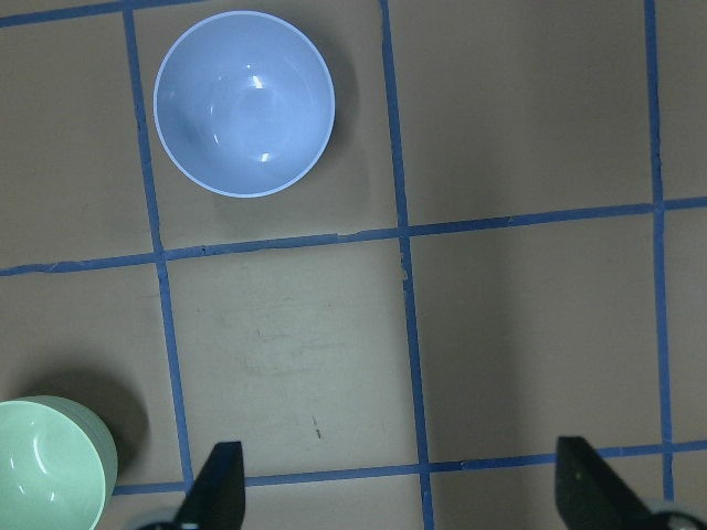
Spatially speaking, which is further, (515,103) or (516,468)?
(516,468)

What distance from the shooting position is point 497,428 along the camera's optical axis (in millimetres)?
526

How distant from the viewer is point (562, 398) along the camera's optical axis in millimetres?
520

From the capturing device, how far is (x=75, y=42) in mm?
488

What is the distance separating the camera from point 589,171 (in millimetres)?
486

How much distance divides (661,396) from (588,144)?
0.263 meters

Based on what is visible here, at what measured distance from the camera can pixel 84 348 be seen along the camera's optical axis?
0.525 meters

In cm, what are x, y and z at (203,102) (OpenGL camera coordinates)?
(-14.4, 14.6, -46.7)

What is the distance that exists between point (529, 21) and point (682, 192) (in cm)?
21.5

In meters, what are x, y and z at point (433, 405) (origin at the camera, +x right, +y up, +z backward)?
(0.071, -0.143, -0.520)

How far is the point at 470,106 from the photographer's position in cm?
48.4

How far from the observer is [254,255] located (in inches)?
19.97

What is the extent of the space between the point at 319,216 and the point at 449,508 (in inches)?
12.86

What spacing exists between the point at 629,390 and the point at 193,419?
441 millimetres

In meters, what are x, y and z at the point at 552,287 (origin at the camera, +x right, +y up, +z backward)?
(0.185, -0.023, -0.503)

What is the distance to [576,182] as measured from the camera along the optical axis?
48.8 cm

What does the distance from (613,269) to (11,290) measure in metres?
0.599

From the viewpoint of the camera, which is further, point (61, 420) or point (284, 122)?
point (61, 420)

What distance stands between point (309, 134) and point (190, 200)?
13.8cm

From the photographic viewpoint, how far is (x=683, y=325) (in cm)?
50.6
